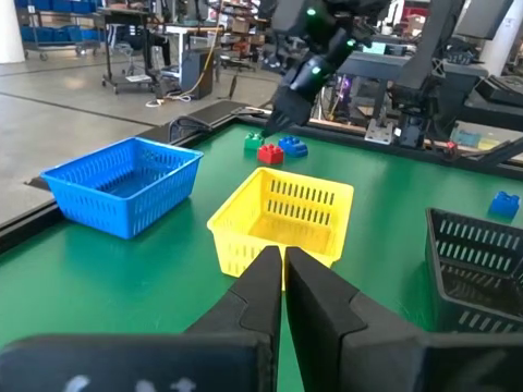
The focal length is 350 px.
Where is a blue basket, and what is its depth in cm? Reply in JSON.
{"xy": [119, 186], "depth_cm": 49.4}
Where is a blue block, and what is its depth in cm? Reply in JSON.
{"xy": [499, 203], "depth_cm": 52.5}
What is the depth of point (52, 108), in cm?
282.6
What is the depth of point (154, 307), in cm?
32.3
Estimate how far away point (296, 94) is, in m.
0.52
